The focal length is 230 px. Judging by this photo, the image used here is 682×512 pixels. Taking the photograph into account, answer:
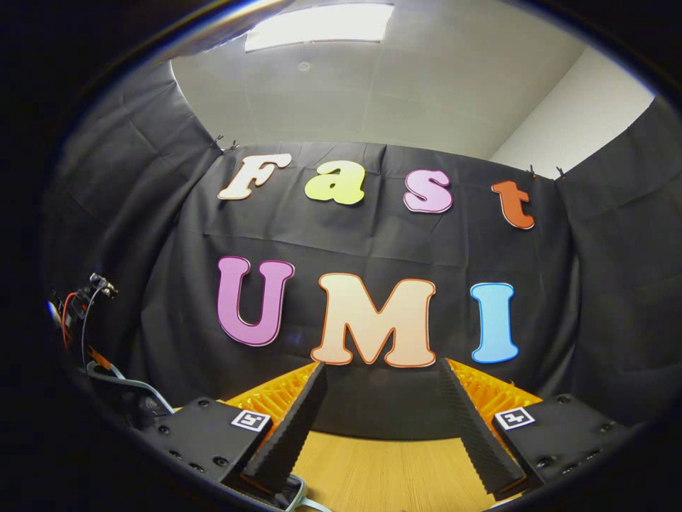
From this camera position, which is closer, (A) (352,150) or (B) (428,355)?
(B) (428,355)

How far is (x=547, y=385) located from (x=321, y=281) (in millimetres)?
999

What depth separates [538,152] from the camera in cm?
117.5

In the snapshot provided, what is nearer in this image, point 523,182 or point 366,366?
point 366,366

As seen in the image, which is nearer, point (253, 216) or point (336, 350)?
point (336, 350)

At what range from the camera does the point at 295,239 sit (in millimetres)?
758

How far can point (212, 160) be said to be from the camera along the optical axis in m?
1.029

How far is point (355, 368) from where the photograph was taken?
1.906ft

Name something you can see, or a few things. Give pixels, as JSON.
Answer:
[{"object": "table", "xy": [386, 469]}, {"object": "grey cable", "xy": [128, 383]}]

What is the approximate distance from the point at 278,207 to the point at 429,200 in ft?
1.915

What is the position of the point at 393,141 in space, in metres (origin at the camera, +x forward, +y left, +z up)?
(2.190, -0.522, 1.453)

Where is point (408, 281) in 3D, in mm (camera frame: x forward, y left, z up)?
(691, -210, -91)

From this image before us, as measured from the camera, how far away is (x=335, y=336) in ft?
2.039

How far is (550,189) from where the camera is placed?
0.776 meters

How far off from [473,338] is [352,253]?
504 mm

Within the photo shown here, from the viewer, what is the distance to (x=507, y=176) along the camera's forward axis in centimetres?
83.5

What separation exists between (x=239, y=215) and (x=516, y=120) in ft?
8.338

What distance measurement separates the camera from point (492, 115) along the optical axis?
143.9cm
